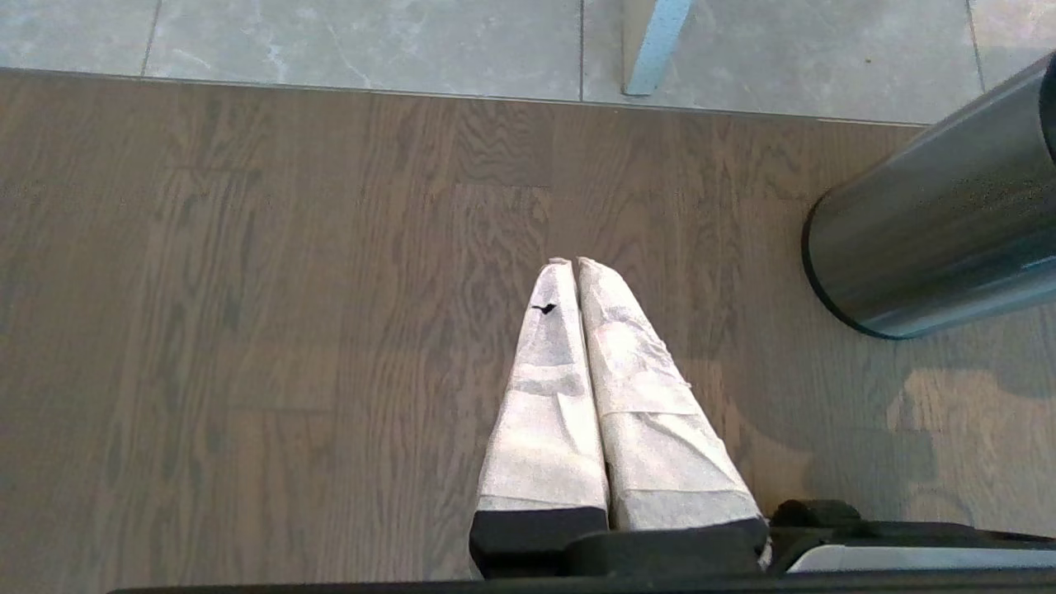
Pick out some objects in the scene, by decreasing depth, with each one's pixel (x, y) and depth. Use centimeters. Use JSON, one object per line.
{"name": "light blue furniture leg", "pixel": [652, 28], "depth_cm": 64.7}
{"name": "metal trash can", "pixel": [957, 225], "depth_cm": 50.9}

